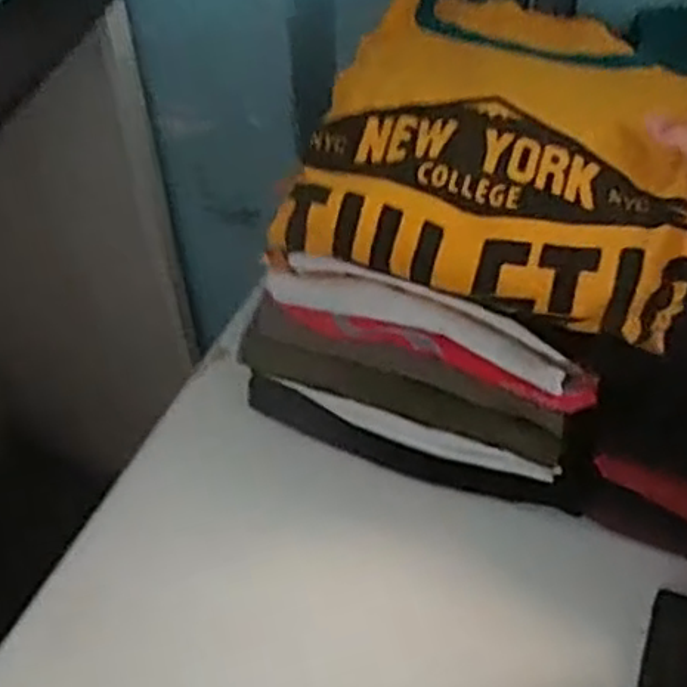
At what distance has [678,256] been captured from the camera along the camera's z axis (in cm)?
43.0

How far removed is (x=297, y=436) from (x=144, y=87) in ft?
0.989

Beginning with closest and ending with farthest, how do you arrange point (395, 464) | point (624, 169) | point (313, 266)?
point (624, 169) → point (313, 266) → point (395, 464)

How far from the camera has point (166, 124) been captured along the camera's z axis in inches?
29.43

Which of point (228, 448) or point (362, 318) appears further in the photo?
point (228, 448)

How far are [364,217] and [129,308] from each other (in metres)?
0.487

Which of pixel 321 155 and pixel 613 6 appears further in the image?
pixel 613 6

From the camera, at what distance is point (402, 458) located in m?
0.626

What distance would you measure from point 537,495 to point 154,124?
0.421 m

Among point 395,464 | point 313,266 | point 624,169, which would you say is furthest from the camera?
point 395,464

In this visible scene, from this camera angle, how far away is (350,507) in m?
0.621

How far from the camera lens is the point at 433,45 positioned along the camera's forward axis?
0.541 m

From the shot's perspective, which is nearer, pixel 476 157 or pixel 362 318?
pixel 476 157

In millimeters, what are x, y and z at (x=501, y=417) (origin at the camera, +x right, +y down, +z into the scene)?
(95, 44, 561)

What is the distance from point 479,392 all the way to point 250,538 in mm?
184

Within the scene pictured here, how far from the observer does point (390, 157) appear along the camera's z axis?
1.557 feet

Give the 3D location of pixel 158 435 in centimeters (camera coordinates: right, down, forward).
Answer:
(-12.8, 6.3, 64.1)

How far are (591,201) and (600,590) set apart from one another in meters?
0.255

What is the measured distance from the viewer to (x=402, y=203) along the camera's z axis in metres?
0.455

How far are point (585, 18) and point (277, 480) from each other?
36.1cm

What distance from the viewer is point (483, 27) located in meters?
0.572

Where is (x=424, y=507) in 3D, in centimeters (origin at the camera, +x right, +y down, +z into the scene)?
(5.3, 10.8, 61.4)

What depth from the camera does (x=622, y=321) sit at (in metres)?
0.442
